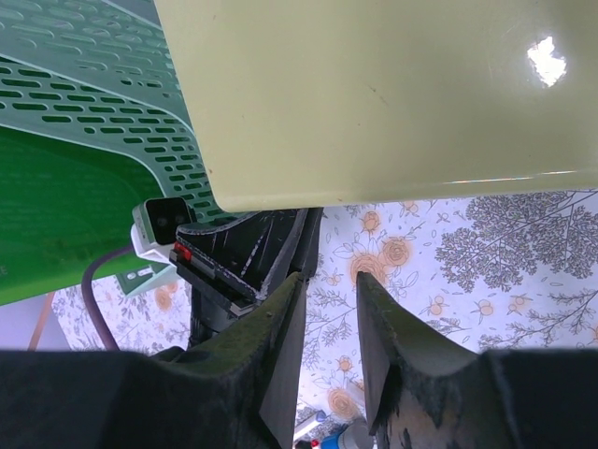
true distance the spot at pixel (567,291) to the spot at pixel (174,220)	13.3 inches
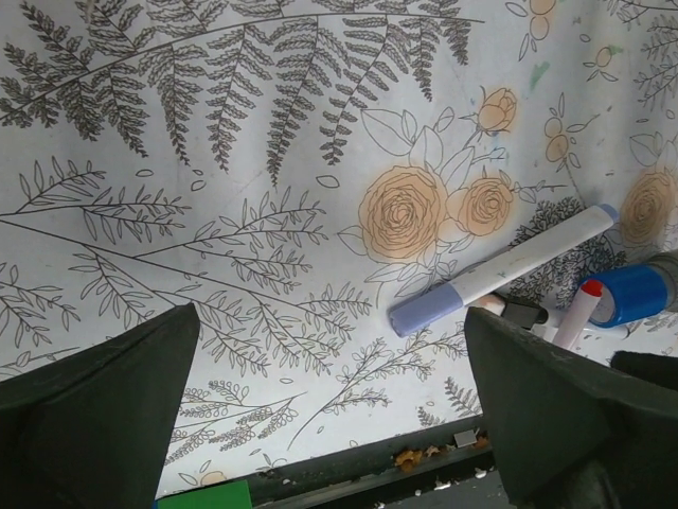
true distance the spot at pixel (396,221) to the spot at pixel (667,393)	4.6 inches
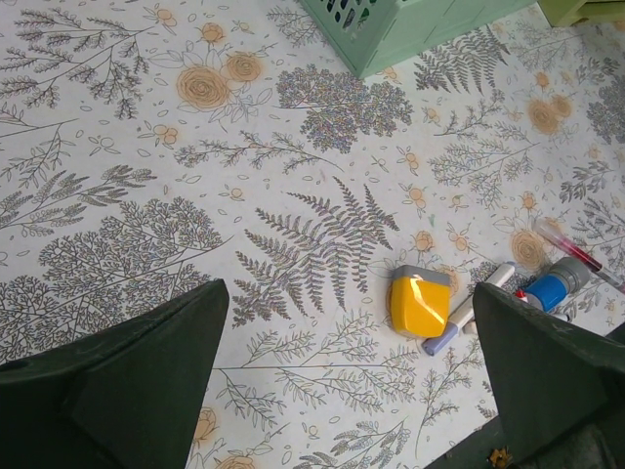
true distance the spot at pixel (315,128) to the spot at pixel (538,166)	9.8 inches
